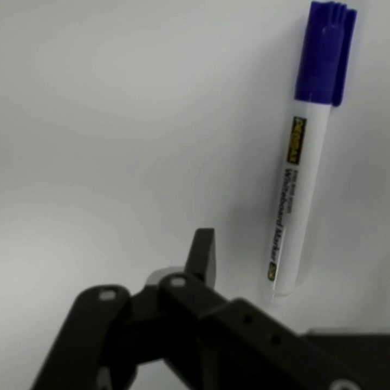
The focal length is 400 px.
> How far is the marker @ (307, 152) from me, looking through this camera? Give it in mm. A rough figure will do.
161 millimetres
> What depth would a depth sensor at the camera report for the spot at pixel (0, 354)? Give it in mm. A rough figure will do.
240 millimetres
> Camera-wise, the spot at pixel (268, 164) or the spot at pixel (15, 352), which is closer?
the spot at pixel (268, 164)
